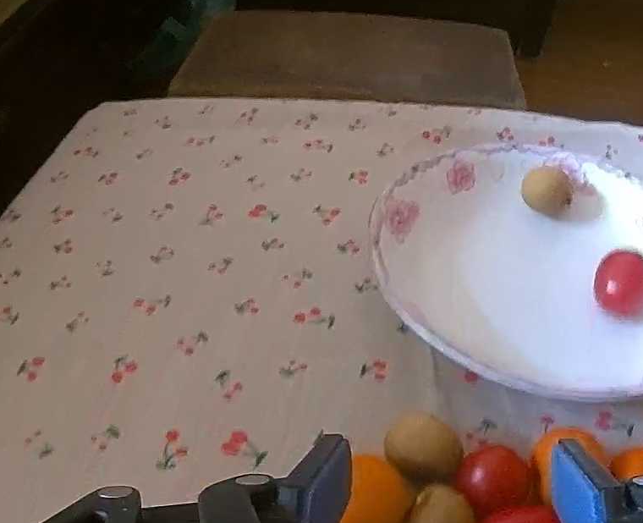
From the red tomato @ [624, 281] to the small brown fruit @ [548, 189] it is 7.7 centimeters.
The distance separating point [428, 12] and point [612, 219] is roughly 77.3 centimeters.
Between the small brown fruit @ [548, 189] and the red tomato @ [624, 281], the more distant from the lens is the small brown fruit.
